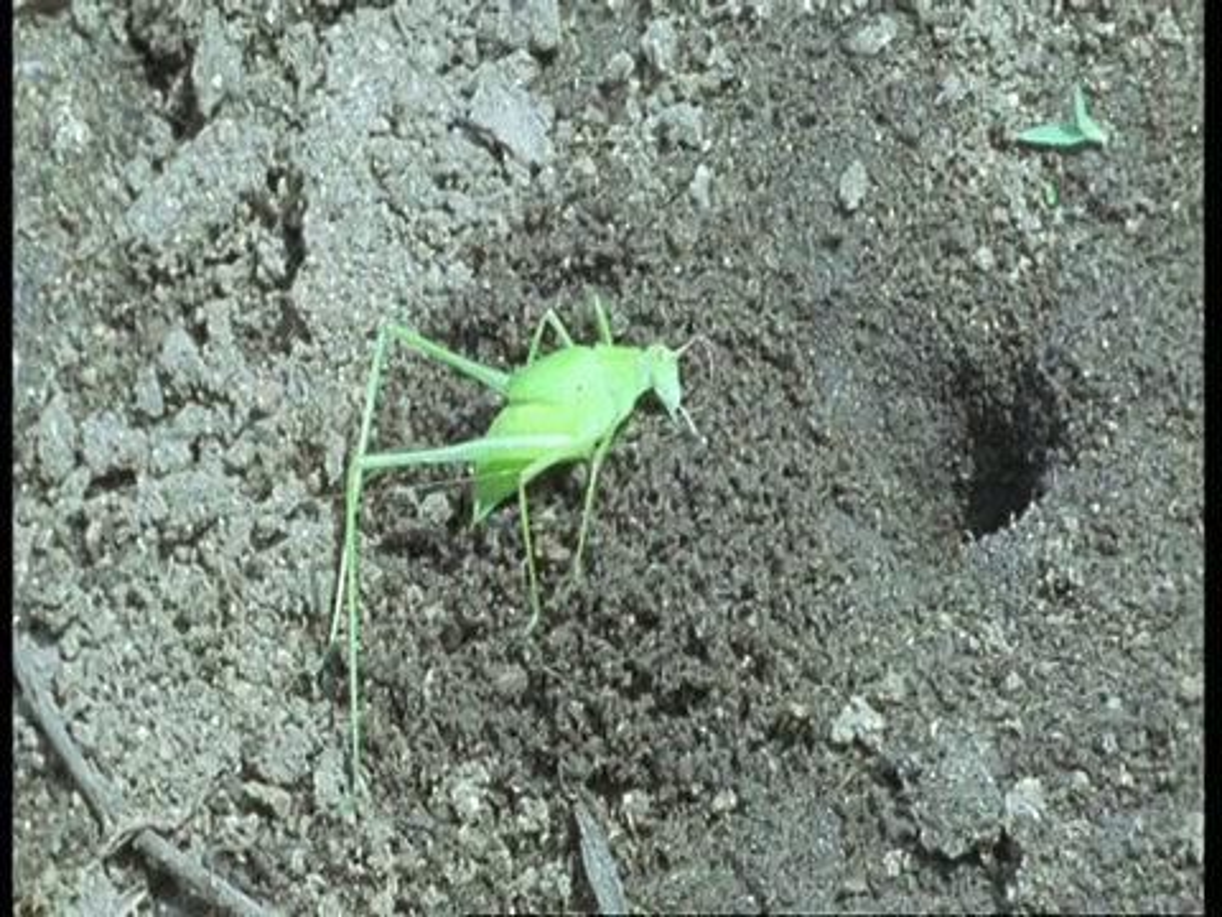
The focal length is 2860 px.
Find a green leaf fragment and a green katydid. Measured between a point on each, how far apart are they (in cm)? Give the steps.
Green leaf fragment: at (1067, 128), depth ≈ 28.9 cm
Green katydid: at (515, 441), depth ≈ 29.4 cm
Offset in the image plane ≈ 6.4 cm
Depth offset = 29.4 - 28.9 = 0.5 cm
Distance = sqrt(offset in the image plane^2 + depth offset^2) = sqrt(6.4^2 + 0.5^2) = 6.4 cm
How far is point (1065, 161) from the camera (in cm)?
28.8
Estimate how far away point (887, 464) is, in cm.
28.7
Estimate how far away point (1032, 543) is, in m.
0.280
